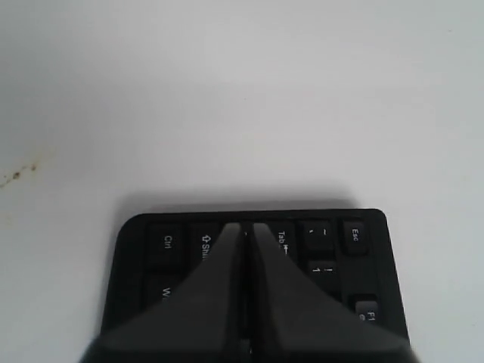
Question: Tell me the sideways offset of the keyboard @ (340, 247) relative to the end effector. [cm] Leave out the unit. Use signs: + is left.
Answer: -4.9

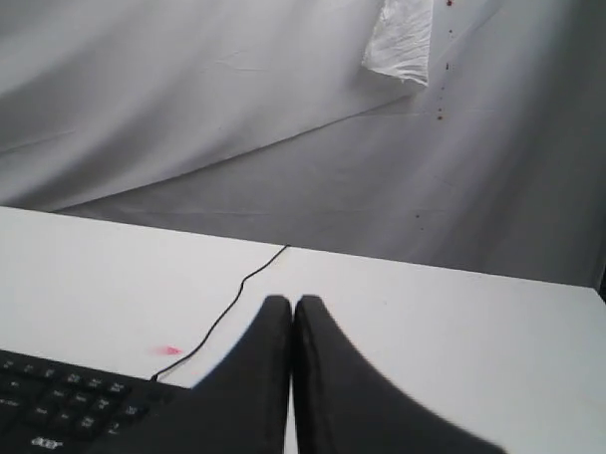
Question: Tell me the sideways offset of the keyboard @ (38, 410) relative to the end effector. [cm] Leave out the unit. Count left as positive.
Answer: +17.4

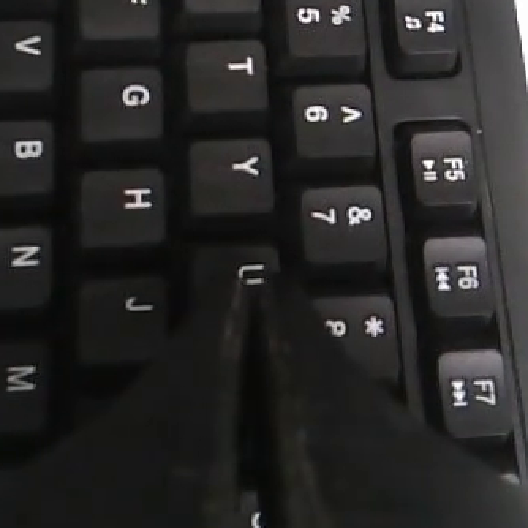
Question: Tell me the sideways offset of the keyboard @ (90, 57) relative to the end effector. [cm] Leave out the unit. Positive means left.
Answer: +2.9

